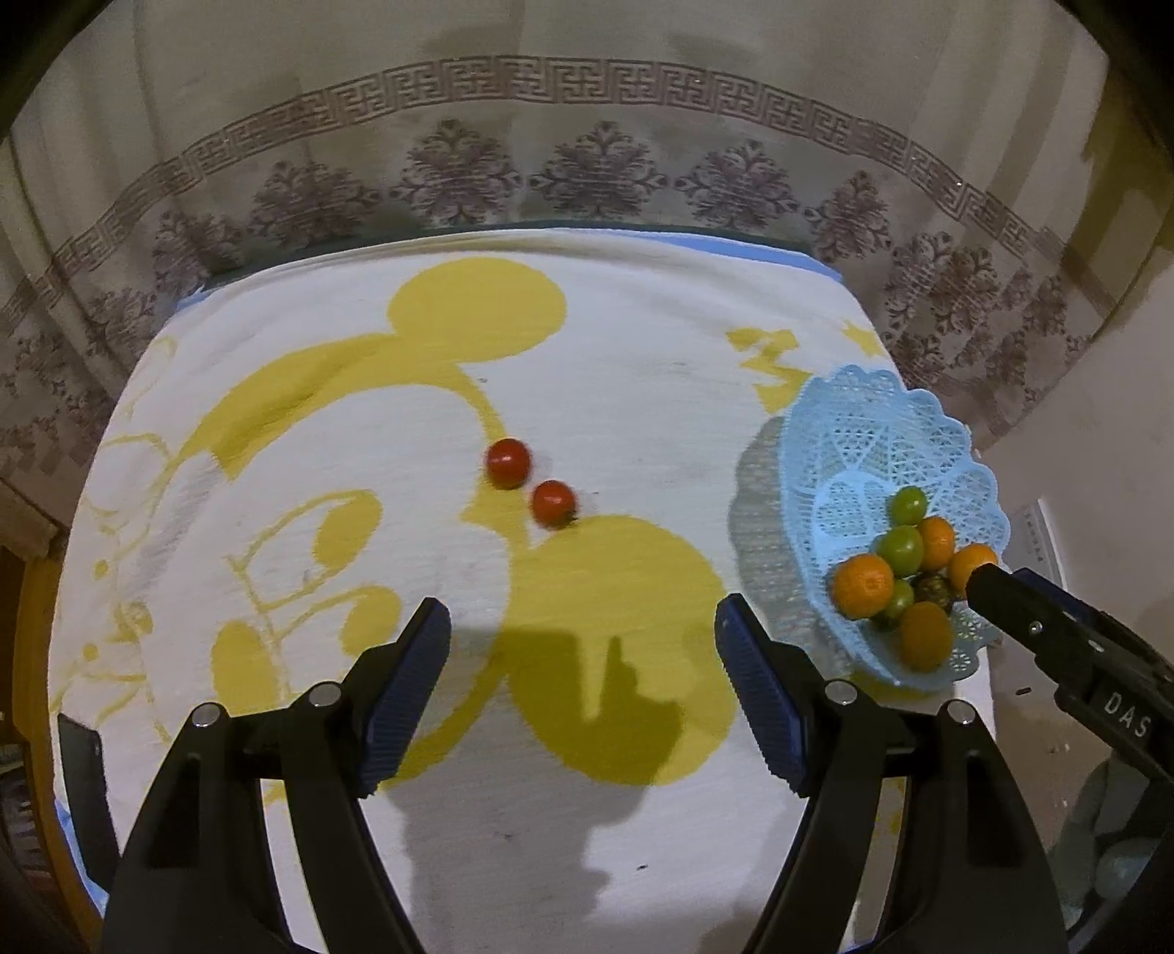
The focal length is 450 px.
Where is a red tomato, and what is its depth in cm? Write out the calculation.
Location: (507, 459)
Edges: (508, 438), (508, 489)
Size in the image = 489 - 438 = 51 px
Real size ~ 3.0 cm
Distance = focal length * real size / size in the image = 450 * 3.0 / 51 = 26.5 cm
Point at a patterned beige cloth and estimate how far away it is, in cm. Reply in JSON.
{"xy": [283, 485], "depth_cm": 26.1}
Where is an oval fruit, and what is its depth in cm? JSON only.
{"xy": [862, 584], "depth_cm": 21.8}
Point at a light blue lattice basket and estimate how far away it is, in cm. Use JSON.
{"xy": [862, 439], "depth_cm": 28.5}
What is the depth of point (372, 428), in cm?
28.6
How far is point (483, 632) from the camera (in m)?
0.23
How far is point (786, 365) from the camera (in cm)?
31.8
